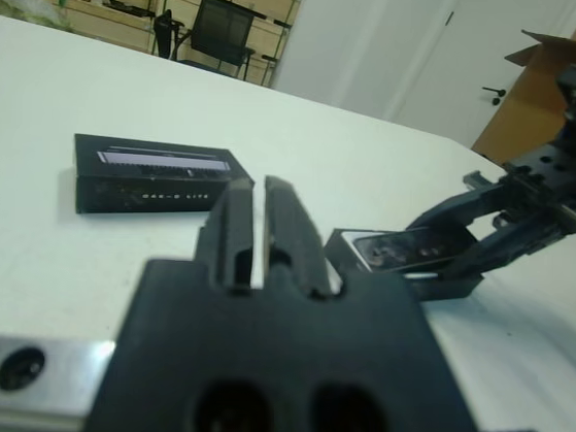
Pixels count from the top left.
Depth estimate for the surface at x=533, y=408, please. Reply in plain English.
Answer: 0.168 m.
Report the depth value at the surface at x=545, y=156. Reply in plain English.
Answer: Its depth is about 0.218 m.
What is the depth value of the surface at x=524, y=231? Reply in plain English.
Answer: Estimated at 0.204 m.
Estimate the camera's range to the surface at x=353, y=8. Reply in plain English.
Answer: Roughly 2.284 m from the viewpoint.
